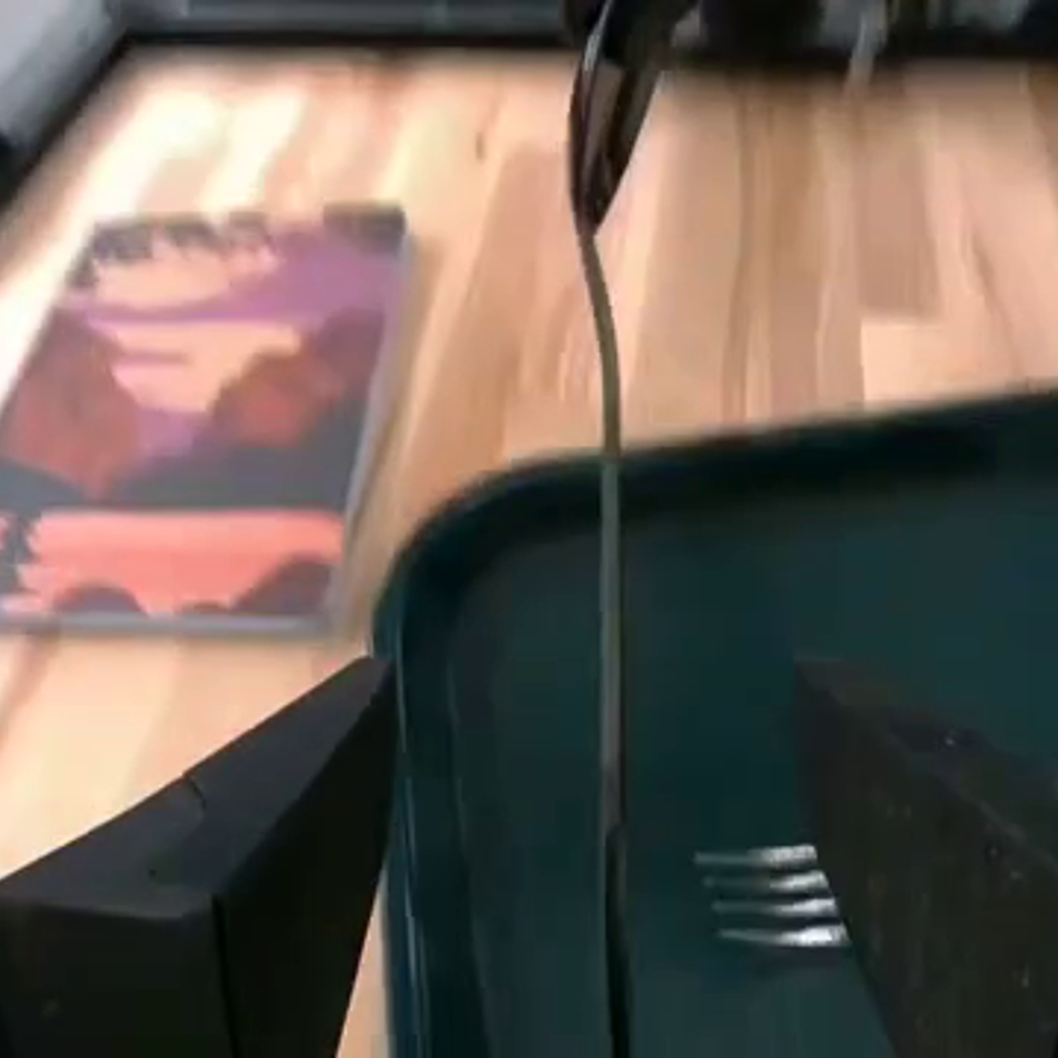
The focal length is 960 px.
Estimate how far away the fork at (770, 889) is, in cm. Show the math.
True size ≈ 2.5 cm
Opposite edges: (767, 846), (774, 946)
Size in pixels = √((774 − 767)² + (946 − 846)²) = 100 px
Depth = focal length × true size ÷ size in pixels = 960 × 2.5 ÷ 100 = 24.0 cm
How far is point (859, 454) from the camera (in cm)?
32.7
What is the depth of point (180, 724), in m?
0.297
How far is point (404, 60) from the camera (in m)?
0.535
